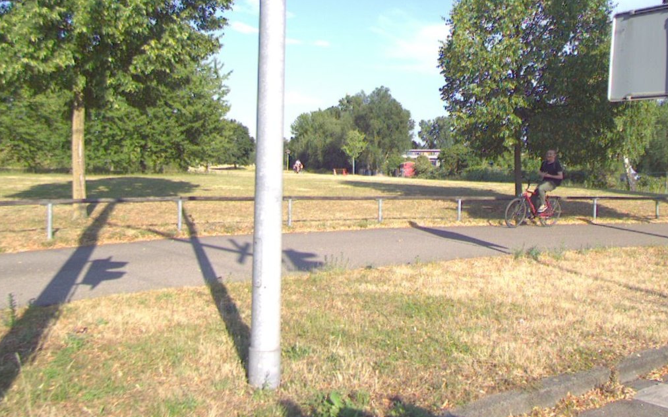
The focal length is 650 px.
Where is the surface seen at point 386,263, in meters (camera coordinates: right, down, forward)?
(0.77, 0.77, 9.64)

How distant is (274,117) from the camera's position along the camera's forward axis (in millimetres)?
4210

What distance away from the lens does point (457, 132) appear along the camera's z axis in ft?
60.7

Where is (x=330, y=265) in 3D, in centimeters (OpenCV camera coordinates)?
(-6, 75, 910)

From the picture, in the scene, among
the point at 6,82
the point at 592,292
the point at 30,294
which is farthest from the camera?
the point at 6,82

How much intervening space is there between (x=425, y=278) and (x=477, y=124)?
11367mm

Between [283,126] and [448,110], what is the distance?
54.9 ft

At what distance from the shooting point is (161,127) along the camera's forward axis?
37.7 meters

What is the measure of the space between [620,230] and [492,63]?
17.0 feet

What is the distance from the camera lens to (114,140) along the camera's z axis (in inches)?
1484

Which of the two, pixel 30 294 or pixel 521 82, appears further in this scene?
pixel 521 82

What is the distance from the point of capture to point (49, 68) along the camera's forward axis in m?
11.8

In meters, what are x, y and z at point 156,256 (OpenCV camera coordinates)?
(-2.66, 0.70, 9.87)

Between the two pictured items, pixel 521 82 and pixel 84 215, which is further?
pixel 521 82

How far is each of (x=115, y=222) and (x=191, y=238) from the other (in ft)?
8.31

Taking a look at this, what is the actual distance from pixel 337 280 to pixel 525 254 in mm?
3725

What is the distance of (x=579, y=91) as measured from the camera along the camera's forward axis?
1753 cm

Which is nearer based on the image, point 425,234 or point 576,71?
point 425,234

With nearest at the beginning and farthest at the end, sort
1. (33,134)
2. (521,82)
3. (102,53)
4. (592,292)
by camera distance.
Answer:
(592,292) → (102,53) → (521,82) → (33,134)

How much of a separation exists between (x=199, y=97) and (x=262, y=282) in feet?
111

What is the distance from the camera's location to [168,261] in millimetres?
9450

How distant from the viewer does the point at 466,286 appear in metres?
7.92

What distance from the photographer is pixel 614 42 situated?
8374 mm
